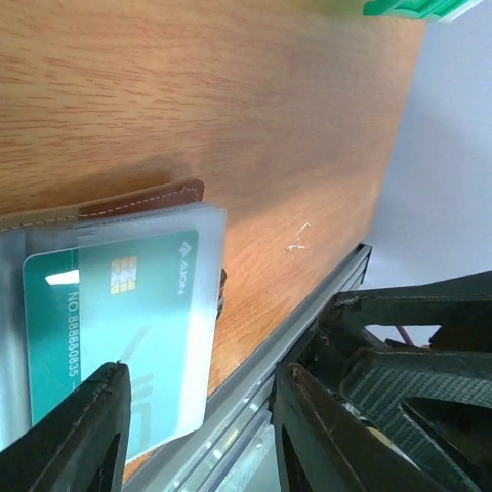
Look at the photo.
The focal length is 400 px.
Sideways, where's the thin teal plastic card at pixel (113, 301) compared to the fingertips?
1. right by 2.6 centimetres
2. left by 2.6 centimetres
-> 2. left by 2.6 centimetres
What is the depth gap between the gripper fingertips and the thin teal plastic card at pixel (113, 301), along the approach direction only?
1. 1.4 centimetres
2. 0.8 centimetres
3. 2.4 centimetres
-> 3. 2.4 centimetres
